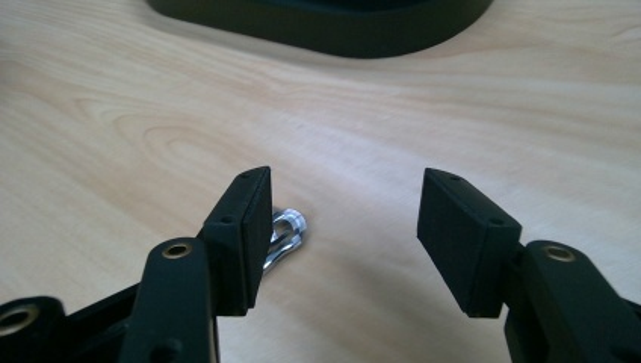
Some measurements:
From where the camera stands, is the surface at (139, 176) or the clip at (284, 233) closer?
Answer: The clip at (284, 233).
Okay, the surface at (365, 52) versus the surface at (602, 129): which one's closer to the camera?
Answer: The surface at (602, 129).
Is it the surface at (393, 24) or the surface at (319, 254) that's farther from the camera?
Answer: The surface at (393, 24).
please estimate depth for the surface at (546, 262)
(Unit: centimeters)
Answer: About 6.5 centimetres.
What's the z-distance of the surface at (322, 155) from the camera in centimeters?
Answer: About 16.9 centimetres.
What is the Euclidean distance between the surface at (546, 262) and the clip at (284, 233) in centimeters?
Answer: About 10.5 centimetres.
